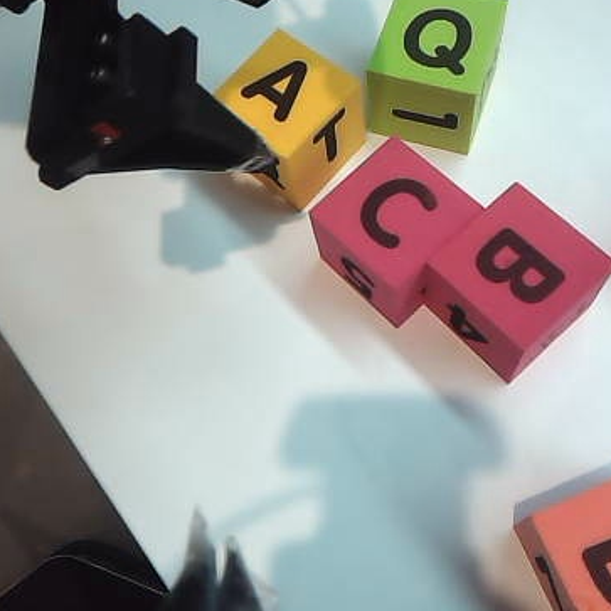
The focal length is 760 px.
**Question:** The yellow-orange block @ <297, 96>, left or right of the fingertips, and how much, in millimetres? Positive means right.
**Answer:** 7

**Question:** How much reach is still needed along the approach axis to get level with the yellow-orange block @ <297, 96>, in millimetres?
**Answer:** 268

**Question:** Measure how far the lime green block @ <438, 46> is from the gripper's fingertips. (in millimetres)
**Answer:** 289

